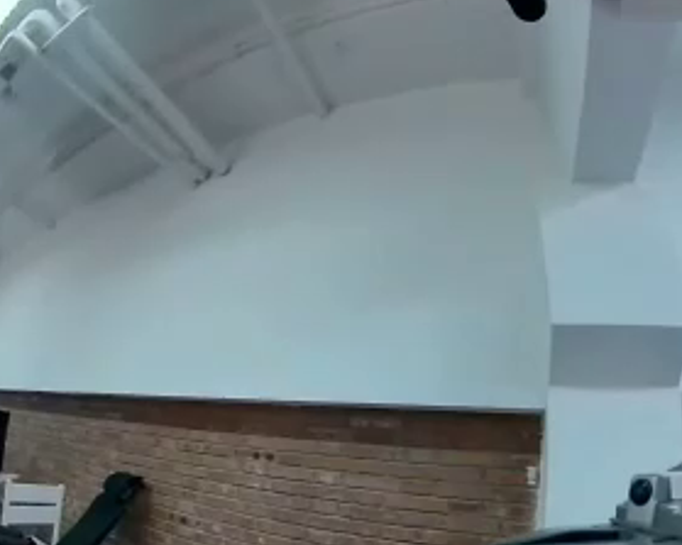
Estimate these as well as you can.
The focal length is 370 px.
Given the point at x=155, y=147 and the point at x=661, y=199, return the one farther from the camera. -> The point at x=155, y=147, by depth.
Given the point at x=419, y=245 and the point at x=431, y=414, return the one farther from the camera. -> The point at x=419, y=245, by depth.
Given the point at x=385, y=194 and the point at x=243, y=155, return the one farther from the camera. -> The point at x=243, y=155, by depth.
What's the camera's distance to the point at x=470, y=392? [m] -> Estimated at 1.10 metres.
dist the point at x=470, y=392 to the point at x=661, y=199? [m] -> Looks like 0.90 metres.
